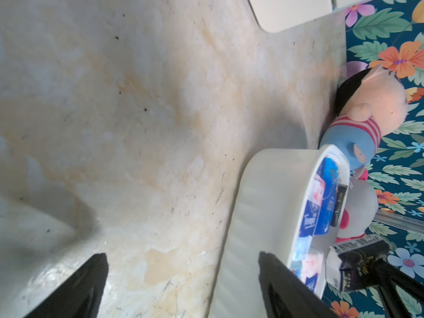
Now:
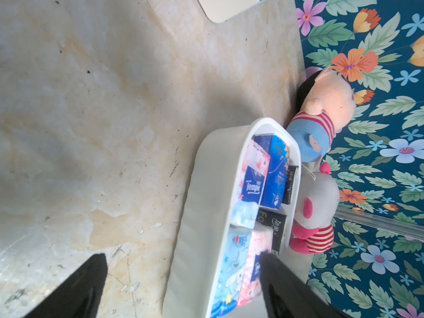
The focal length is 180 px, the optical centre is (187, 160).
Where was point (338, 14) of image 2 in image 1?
[395, 1]
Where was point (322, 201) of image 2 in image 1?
[359, 211]
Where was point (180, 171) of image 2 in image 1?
[224, 196]
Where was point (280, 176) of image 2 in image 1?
[331, 201]
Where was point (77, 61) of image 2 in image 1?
[135, 100]
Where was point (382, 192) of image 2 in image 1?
[419, 194]
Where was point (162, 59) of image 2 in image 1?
[214, 82]
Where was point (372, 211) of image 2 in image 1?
[403, 213]
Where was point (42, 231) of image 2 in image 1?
hidden
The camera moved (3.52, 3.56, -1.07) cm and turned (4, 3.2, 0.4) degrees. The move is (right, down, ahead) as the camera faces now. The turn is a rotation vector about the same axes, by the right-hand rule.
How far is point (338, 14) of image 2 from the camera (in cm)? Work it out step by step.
Match in image 1: (395, 1)
Lens distortion: small, but non-square pixels can throw off triangulation
Estimated depth ≈ 34.2 cm
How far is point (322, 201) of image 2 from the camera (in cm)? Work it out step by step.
Match in image 1: (359, 211)
Lens distortion: small
Corrected for the turn = (359, 211) rotated by (-4, -3.2, -0.4) degrees = (344, 221)
Shift in x = 344 - 322 = 22 px
Pixels from centre = 344 - 187 = 157 px
Depth = (focal length * move right - pixels from centre * move ahead) / shift = (180 * 3.52 - 157 * (-1.07)) / 22 = (633.6 - (-167.99)) / 22 = 801.59 / 22 = 36.4 cm
